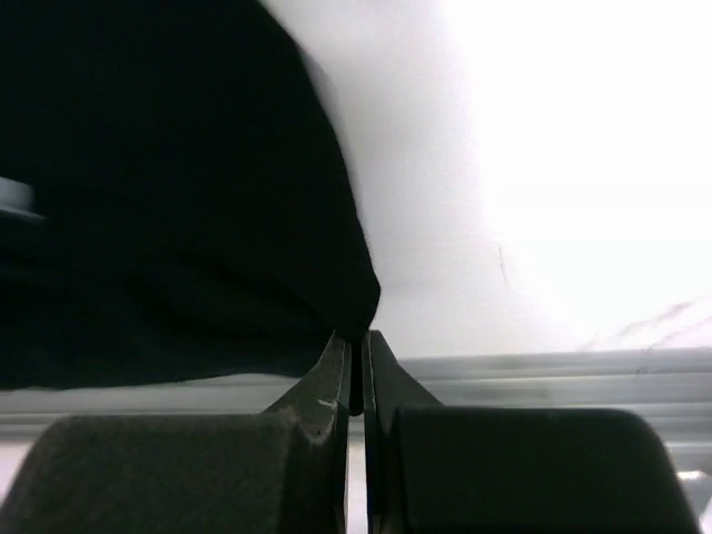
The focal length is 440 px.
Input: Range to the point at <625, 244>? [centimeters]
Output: 22.8 centimetres
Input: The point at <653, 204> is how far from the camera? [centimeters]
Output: 21.5 centimetres
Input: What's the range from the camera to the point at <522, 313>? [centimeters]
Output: 25.8 centimetres
